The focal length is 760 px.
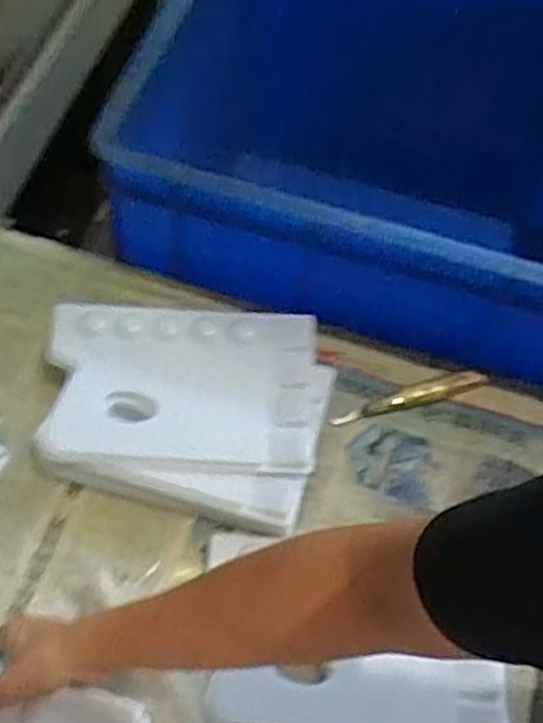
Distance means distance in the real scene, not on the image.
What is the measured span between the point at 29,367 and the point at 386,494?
353 mm

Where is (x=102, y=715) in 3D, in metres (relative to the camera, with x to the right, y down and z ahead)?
(-0.117, 0.246, 0.485)

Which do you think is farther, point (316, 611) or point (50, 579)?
point (50, 579)

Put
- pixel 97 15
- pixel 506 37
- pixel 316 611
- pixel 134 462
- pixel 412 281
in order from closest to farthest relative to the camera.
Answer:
pixel 316 611
pixel 134 462
pixel 412 281
pixel 506 37
pixel 97 15

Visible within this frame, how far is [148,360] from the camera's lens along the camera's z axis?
67.4 cm

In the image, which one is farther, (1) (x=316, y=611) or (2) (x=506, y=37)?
(2) (x=506, y=37)

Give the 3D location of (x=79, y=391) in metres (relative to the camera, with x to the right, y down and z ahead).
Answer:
(-0.171, 0.027, 0.660)

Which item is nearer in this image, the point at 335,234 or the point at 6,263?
the point at 335,234

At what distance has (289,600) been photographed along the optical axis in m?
0.408

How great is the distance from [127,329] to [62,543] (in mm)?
203

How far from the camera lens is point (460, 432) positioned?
0.716 m

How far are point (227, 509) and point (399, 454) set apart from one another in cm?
17.3

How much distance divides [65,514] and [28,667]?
0.608 ft

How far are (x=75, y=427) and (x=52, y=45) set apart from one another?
0.778 meters

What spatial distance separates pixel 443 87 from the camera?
3.918ft

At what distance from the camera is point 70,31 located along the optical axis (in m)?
1.166

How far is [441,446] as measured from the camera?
707 mm

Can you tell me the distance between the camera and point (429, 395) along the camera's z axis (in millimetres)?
729

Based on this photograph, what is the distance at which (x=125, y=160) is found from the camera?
26.96 inches

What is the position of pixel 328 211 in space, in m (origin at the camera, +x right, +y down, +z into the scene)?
(0.045, -0.123, 0.681)

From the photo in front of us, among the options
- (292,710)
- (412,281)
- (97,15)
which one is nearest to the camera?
(292,710)

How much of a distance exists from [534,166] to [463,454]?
2.314 ft

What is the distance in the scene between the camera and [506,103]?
3.920ft
